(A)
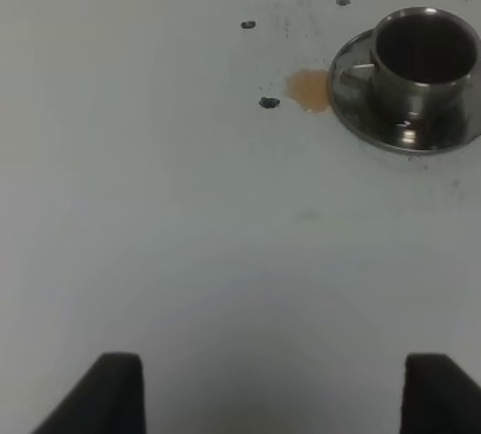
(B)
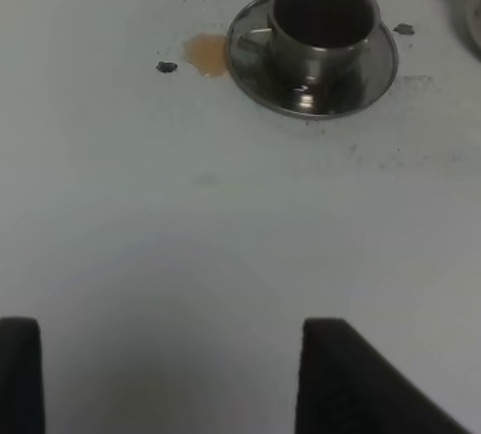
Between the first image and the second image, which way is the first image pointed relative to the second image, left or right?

Left.

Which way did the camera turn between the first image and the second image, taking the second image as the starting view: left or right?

Left.

